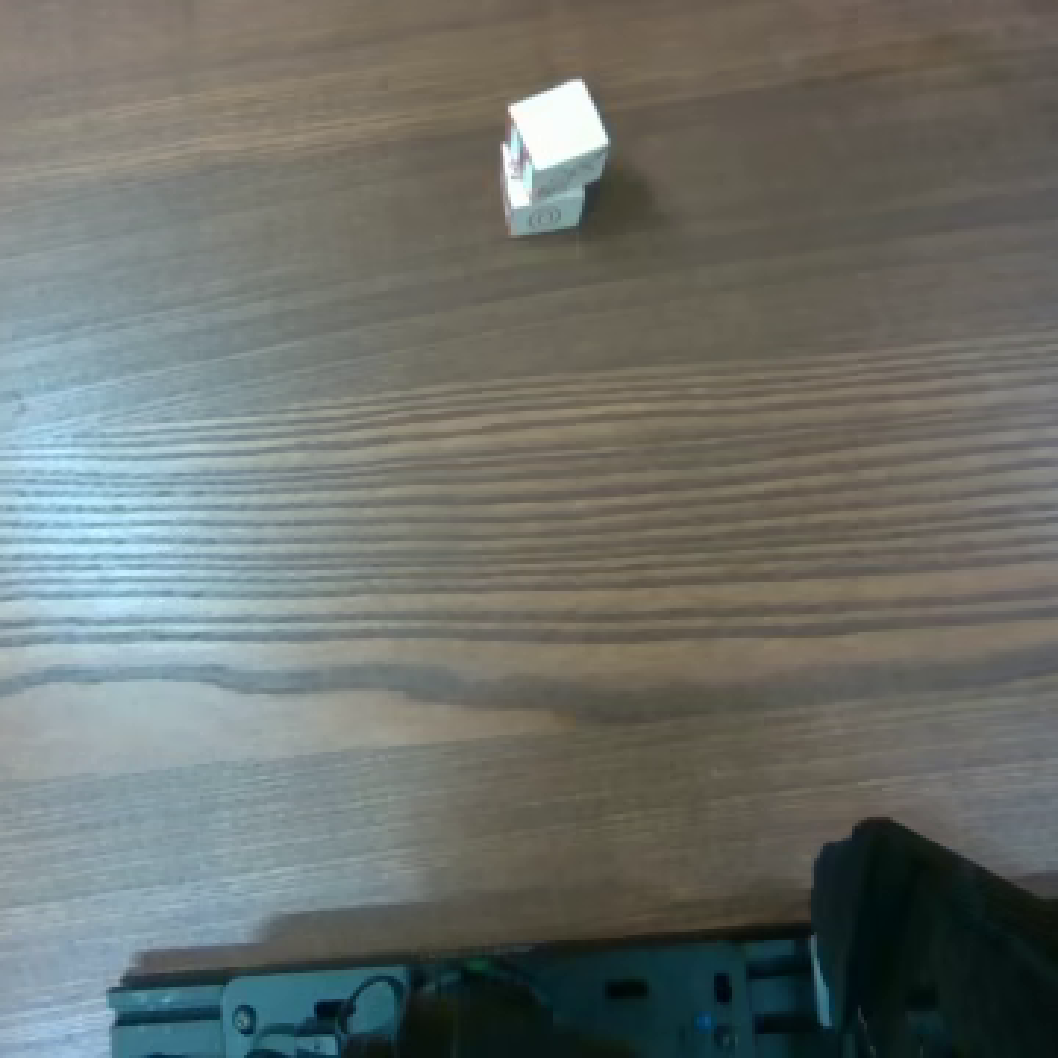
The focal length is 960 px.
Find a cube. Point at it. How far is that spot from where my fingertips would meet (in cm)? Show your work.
Where the fingertips would meet: at (379, 869), depth ≈ 9.5 cm
Cube: at (553, 133), depth ≈ 36.1 cm
Ahead = object depth - fingertip depth = 36.1 - 9.5 = 26.6 cm
Right of the fingertips ≈ 6.4 cm
Down from the fingertips ≈ -18.5 cm
Total distance = sqrt(ahead^2 + right^2 + down^2) = sqrt(26.6^2 + 6.4^2 + (-18.5)^2) = 33.0 cm
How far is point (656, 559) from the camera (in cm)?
39.8
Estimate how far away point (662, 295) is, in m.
0.411
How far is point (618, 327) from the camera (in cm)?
41.2
